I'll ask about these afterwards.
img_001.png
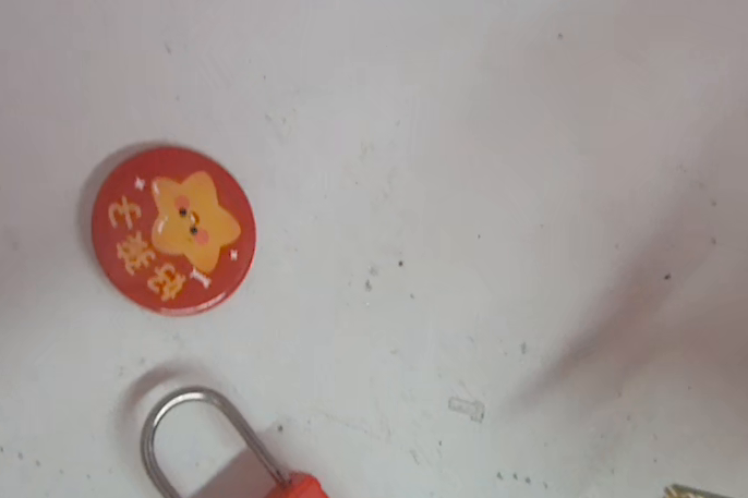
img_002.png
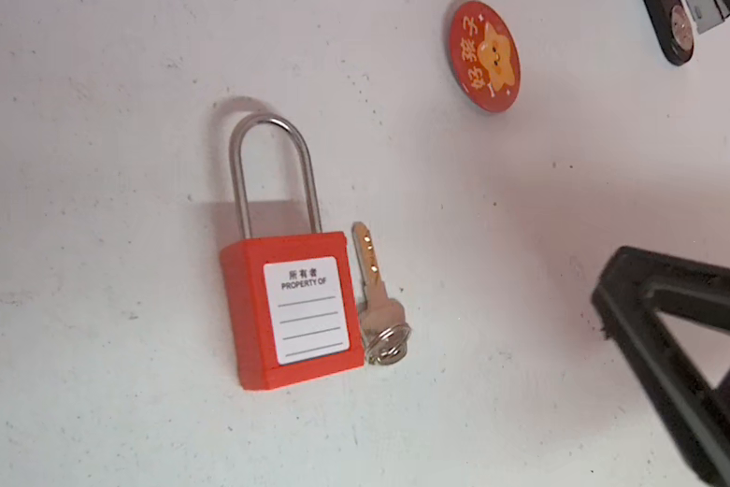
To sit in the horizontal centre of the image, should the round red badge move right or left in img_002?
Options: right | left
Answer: left
